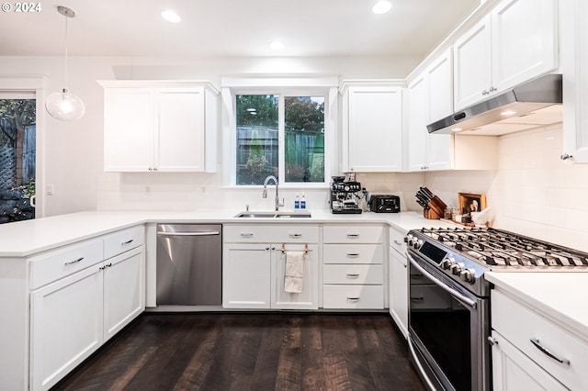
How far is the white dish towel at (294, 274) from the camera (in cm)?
259.8
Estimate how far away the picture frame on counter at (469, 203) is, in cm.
239.3
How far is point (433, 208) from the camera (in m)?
2.664
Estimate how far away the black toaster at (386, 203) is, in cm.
310.4
